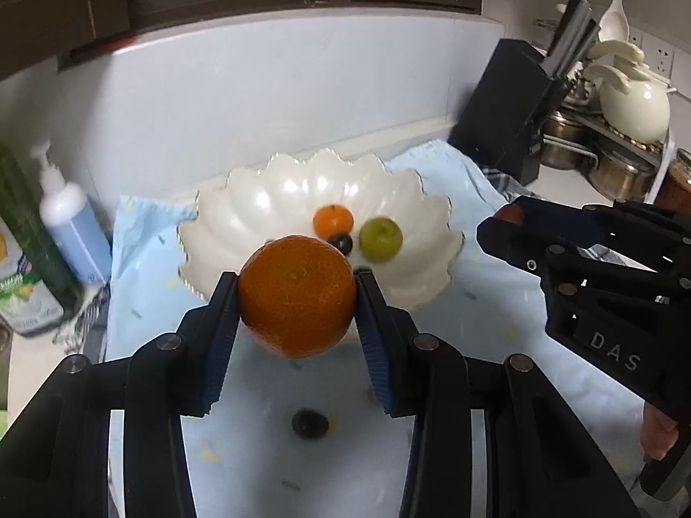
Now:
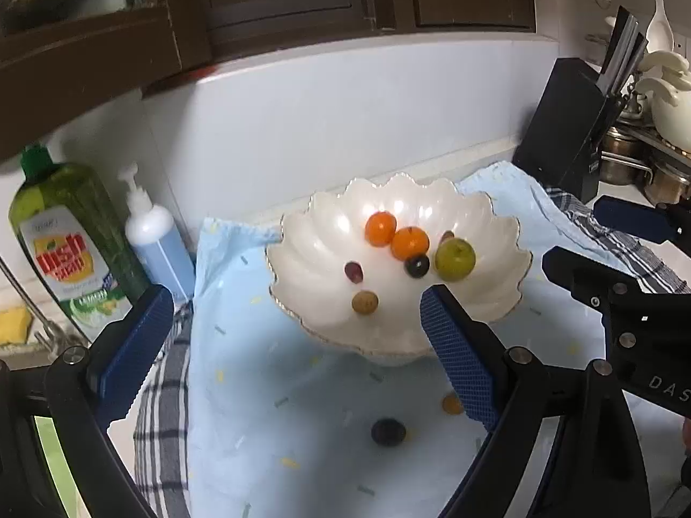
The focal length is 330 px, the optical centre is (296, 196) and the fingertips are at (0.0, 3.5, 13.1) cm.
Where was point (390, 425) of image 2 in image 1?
[310, 416]
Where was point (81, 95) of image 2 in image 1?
out of view
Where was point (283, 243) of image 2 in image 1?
[198, 221]
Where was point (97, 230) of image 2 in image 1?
[9, 211]
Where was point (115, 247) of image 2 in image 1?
[29, 228]
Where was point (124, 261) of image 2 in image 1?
[39, 243]
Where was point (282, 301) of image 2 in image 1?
[192, 282]
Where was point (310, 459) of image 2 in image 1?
[230, 452]
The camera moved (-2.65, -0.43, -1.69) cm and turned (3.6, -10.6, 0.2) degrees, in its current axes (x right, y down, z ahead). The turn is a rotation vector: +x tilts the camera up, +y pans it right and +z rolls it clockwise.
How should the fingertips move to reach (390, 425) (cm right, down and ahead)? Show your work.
Match in image 1: (310, 416)
Lens distortion: too large to triangulate
Estimated depth ≈ 20.6 cm
Right of the camera ≈ 7.4 cm
Down from the camera ≈ 18.0 cm
From the fingertips = (right, down, depth) - fingertips = (7.4, 18.0, 20.6) - (0.0, 3.5, 13.1) = (7.4, 14.5, 7.5) cm
Would closing now pinch that exact spot? no
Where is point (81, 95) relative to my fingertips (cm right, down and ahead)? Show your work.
Match in image 1: out of view, so can't triangulate
Estimated depth ≈ 19.7 cm
Right of the camera ≈ -15.8 cm
Down from the camera ≈ -7.4 cm
From the fingertips = (right, down, depth) - fingertips = (-15.8, -7.4, 19.7) - (0.0, 3.5, 13.1) = (-15.8, -10.9, 6.6) cm
Would closing now pinch that exact spot? no
